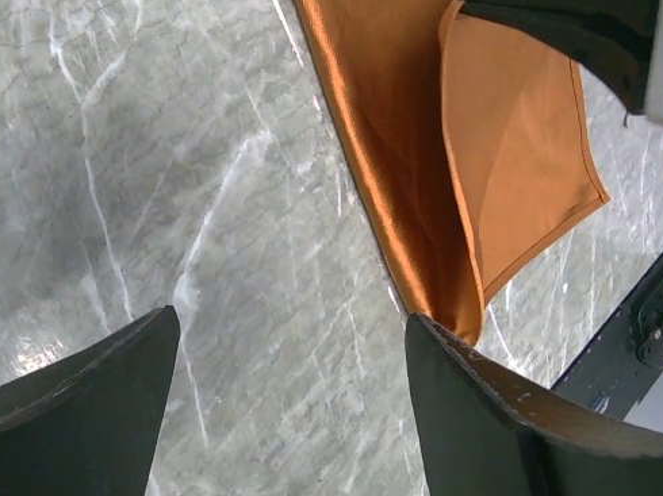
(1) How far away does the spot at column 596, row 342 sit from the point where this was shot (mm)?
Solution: 502 millimetres.
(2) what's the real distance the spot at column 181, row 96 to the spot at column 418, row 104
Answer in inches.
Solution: 6 inches.
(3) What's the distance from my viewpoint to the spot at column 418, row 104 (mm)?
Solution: 327 millimetres.
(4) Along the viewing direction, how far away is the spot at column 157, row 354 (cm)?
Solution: 13 centimetres.
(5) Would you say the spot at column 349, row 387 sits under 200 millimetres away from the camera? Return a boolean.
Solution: False
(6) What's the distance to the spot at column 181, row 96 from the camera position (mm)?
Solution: 241 millimetres.
